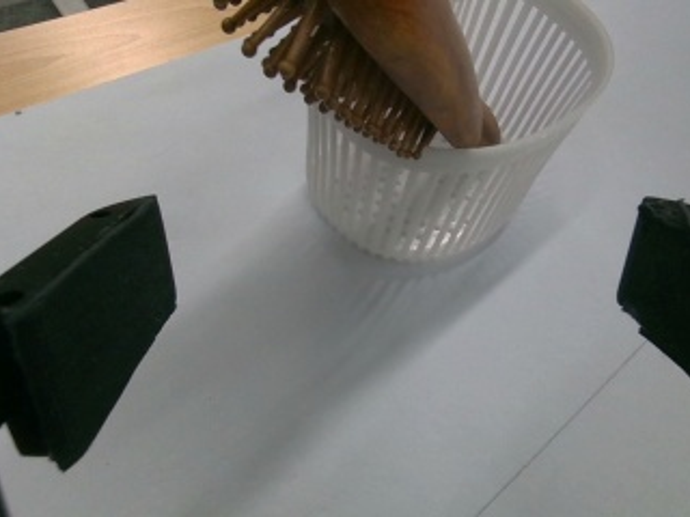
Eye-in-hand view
**i need the depth for the point at (x=600, y=427)
Write numbers in words.**
Twenty-one centimetres.

**i need the depth for the basket @ (x=449, y=194)
Write numbers in words.**
Eighteen centimetres.

**i need the depth for the point at (x=669, y=440)
Write numbers in words.**
Twenty-one centimetres.

**i need the depth for the point at (x=363, y=244)
Write numbers in words.**
Twenty-three centimetres.

**i need the depth for the point at (x=182, y=399)
Write numbers in words.**
Twenty centimetres.

**i need the depth for the point at (x=298, y=373)
Write numbers in words.**
Twenty-one centimetres.

**At what distance from the camera does the point at (x=546, y=48) appear? Write numbers in words.**
Twenty-three centimetres.

**distance from camera to the point at (x=313, y=257)? Write numbers in words.**
Twenty-four centimetres.

